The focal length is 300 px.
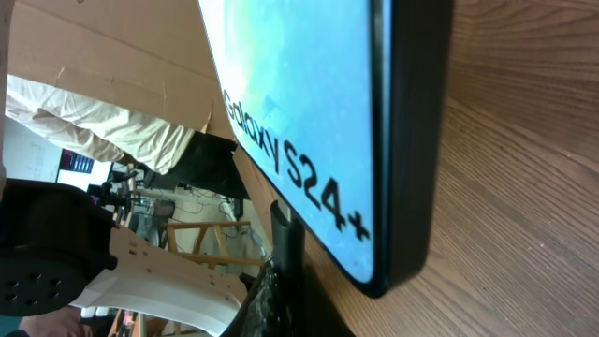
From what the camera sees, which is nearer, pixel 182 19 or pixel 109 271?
pixel 109 271

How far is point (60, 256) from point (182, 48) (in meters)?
0.607

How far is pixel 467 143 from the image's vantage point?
1.180ft

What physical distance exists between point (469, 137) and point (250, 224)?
2349mm

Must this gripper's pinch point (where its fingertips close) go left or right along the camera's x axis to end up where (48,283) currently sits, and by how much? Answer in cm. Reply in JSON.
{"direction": "left", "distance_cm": 18.6}

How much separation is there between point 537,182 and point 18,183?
0.472 meters

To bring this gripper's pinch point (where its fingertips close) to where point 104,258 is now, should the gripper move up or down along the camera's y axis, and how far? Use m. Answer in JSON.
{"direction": "down", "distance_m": 0.043}

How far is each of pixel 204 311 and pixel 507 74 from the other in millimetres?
437

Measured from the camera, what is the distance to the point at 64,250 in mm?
227

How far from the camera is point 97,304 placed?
27.1 cm

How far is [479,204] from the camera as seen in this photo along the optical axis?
0.334 meters

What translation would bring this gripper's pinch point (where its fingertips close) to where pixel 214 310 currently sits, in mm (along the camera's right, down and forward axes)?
(-95, 131, 257)

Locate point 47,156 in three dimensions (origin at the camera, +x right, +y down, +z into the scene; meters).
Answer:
(-2.509, -0.106, 3.023)

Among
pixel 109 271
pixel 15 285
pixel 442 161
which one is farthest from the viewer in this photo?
pixel 442 161

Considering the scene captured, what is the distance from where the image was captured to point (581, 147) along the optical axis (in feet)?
0.904

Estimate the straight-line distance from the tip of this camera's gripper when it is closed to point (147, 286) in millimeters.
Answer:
261

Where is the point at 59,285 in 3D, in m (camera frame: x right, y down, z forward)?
(-0.182, 0.090, 0.231)

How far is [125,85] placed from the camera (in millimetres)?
706

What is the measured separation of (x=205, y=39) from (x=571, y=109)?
2.289 feet

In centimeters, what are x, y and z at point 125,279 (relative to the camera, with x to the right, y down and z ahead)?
(-15.8, 10.3, 27.8)

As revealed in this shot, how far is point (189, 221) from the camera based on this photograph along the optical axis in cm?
322.1

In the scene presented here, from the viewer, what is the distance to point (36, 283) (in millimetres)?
221

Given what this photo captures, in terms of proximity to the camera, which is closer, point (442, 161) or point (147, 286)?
point (147, 286)

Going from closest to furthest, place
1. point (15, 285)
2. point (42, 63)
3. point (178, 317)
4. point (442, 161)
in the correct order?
point (15, 285) → point (178, 317) → point (442, 161) → point (42, 63)

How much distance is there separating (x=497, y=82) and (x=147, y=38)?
0.682 metres

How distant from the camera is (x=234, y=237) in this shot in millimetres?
2703
